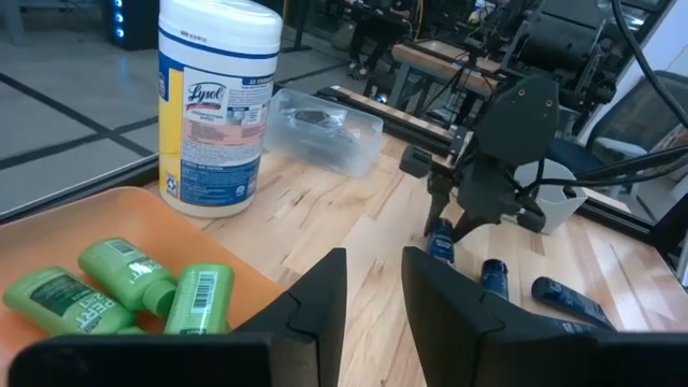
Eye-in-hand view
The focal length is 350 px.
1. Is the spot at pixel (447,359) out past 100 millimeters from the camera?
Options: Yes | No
No
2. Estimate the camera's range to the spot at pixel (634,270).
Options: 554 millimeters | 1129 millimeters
554 millimeters
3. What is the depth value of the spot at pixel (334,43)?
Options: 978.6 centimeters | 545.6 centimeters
545.6 centimeters
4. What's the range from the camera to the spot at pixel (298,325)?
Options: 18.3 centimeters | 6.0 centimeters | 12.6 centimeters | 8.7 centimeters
6.0 centimeters
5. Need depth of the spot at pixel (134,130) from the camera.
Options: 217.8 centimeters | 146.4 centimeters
217.8 centimeters
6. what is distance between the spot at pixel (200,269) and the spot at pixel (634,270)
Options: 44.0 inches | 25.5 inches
25.5 inches
